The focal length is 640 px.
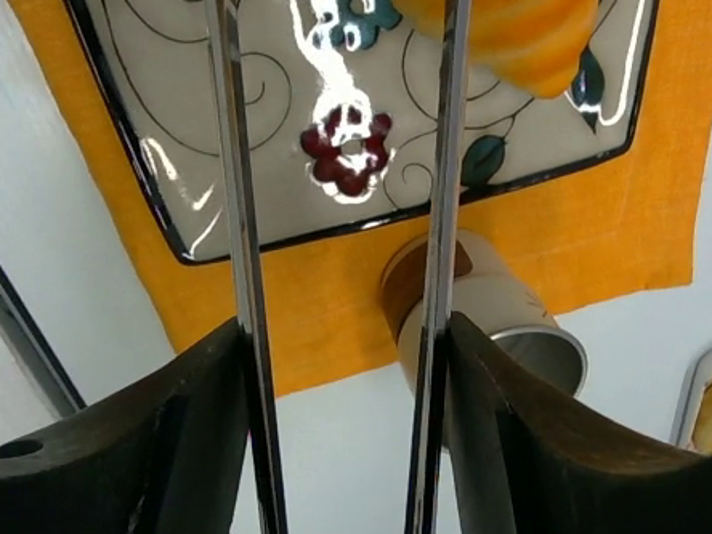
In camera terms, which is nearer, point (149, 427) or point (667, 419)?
point (149, 427)

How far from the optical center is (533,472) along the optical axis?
66 millimetres

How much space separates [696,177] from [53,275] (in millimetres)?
315

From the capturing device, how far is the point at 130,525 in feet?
0.236

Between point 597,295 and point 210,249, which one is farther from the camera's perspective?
point 597,295

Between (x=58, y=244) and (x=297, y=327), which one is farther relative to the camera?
(x=297, y=327)

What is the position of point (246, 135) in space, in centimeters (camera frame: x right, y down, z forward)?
(-4.2, -5.0, 24.0)

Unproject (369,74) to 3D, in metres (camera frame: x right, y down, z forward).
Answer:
(0.005, -0.074, 0.241)

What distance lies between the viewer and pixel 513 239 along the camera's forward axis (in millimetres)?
320

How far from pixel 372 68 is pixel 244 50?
49 millimetres

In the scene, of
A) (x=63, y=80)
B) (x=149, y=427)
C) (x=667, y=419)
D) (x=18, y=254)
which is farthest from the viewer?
(x=667, y=419)

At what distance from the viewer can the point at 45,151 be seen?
0.242 metres

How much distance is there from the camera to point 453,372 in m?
0.121

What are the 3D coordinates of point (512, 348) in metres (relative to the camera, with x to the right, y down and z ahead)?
(0.067, 0.035, 0.272)

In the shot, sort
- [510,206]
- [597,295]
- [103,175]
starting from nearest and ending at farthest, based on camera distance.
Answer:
[103,175] < [510,206] < [597,295]

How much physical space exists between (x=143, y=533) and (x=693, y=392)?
18.38 inches

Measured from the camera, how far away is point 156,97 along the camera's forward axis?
0.735 ft

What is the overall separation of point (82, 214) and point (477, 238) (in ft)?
0.583

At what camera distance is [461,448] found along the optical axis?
0.116 m

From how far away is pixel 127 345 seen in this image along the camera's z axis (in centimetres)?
31.2

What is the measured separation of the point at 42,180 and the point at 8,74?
0.142 feet

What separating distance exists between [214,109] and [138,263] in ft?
0.266

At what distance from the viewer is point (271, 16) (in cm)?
21.8
